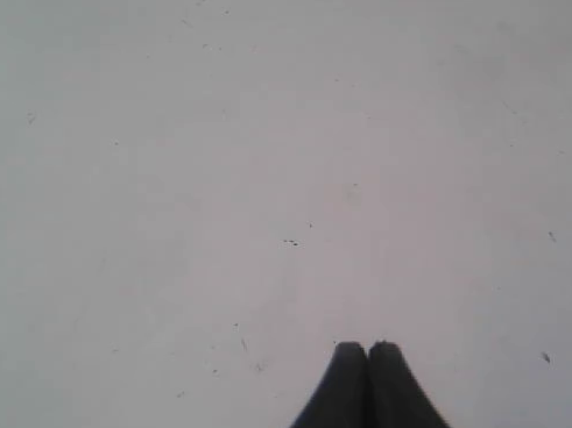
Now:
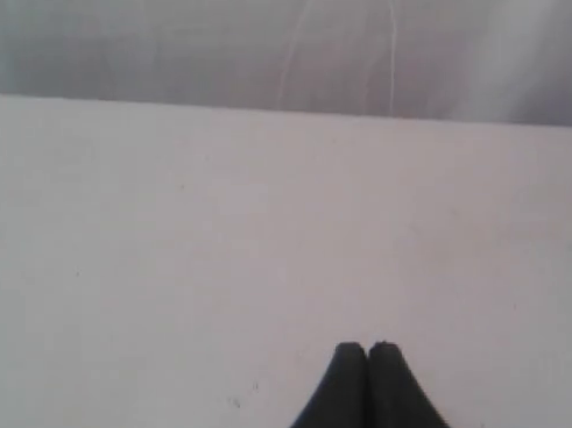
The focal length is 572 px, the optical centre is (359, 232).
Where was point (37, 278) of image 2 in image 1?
[73, 147]
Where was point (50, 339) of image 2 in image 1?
[97, 201]
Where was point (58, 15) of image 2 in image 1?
out of view
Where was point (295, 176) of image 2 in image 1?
[317, 4]
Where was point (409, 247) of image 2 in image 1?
[452, 61]
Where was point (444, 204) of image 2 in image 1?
[488, 8]
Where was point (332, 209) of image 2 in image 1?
[363, 34]
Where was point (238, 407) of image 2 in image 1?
[291, 243]
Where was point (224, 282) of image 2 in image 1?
[258, 125]
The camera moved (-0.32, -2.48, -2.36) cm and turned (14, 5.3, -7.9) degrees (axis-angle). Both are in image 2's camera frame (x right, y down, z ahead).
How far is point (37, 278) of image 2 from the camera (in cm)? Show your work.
Match in image 1: (73, 147)
Lens distortion: small
Corrected for the turn = (73, 147) rotated by (-14, -5.3, 7.9) degrees = (14, 243)
Disparity in y = 243 - 278 = -35 px
Pixels from centre = 243 - 232 = 11 px
Depth = (focal length · move down - pixels from centre · move ahead) / disparity = (572 · (-2.48) - 11 · (-2.36)) / (-35) = (-1418.56 - (-25.96)) / (-35) = -1392.6 / (-35) = 39.8 cm
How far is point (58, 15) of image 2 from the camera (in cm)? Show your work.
Match in image 1: out of view, so can't triangulate
Estimated depth ≈ 66.5 cm
